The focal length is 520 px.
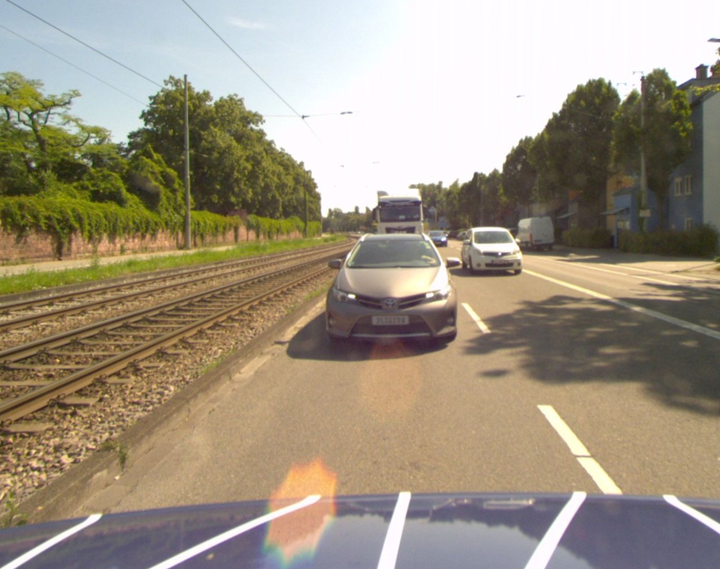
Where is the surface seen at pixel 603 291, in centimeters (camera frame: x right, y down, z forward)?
(616, 16, 1253)

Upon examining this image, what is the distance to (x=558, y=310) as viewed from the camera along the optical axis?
9750 mm

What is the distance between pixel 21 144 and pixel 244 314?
42.9 metres

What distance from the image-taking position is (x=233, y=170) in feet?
161

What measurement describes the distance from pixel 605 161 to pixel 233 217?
106 feet

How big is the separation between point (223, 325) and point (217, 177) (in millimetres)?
42663

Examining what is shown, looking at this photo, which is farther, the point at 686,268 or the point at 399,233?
the point at 399,233

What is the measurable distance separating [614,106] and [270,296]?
35845 mm

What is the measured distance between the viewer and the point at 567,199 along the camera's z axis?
55086mm

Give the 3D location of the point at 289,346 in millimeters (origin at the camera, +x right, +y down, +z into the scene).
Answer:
(-995, 877, 7860)

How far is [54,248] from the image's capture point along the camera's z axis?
22284mm

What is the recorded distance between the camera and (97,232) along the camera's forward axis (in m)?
25.0

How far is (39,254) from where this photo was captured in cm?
2148

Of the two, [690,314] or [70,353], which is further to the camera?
[690,314]

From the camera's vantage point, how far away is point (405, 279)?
767 centimetres

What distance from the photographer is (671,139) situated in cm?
2681

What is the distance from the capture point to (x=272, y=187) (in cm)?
6414

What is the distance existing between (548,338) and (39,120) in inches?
1849

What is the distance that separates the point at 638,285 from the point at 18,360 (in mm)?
14056

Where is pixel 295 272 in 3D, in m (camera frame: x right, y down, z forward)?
(-2.46, -0.53, 20.90)

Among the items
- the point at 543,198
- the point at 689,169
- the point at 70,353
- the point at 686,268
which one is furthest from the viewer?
the point at 543,198

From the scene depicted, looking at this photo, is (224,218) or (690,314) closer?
(690,314)

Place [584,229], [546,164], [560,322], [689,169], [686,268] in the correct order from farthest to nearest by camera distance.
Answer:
[546,164]
[584,229]
[689,169]
[686,268]
[560,322]
